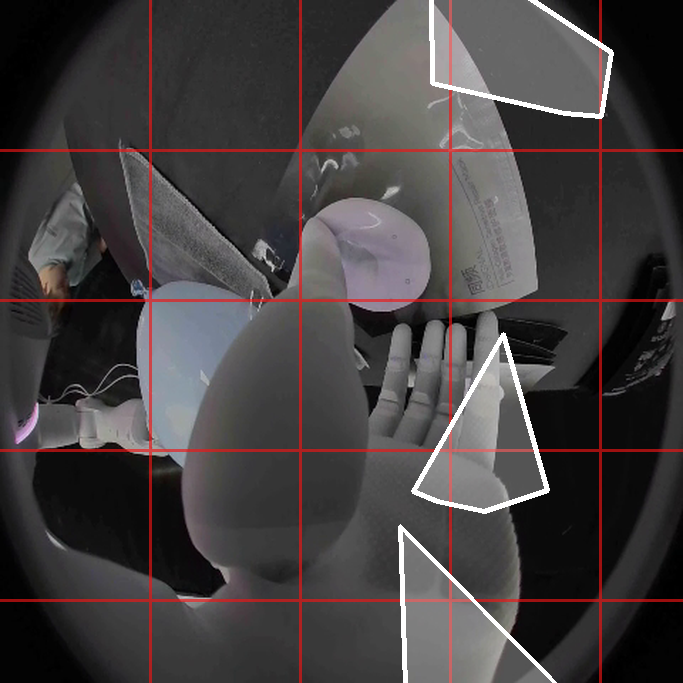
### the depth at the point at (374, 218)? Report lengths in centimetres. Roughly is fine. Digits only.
9

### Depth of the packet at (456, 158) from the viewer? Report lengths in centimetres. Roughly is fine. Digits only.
6

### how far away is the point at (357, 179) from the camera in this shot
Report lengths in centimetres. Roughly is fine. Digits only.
8

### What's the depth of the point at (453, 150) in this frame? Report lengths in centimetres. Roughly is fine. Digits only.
6

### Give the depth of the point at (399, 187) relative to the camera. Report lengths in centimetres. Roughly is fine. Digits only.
8

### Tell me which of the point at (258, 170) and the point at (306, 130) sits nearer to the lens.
point at (306, 130)

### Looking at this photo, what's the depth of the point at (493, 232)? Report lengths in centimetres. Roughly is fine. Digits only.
7

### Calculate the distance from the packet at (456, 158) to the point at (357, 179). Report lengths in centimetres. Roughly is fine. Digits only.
5

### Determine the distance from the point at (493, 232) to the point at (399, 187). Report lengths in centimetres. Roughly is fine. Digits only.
5

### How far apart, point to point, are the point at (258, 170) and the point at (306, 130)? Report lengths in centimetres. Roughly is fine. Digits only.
4

